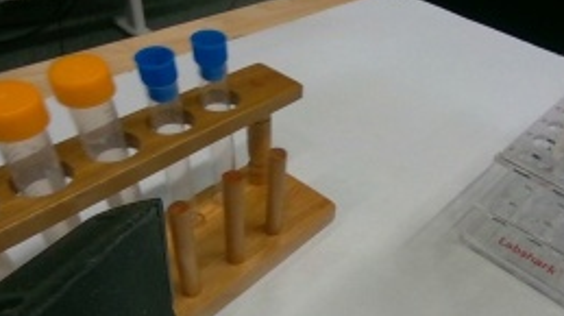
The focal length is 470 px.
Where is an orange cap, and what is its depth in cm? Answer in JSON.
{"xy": [79, 73], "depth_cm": 17.1}
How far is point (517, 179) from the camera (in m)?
0.266
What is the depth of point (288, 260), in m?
0.282
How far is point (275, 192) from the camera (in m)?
0.251
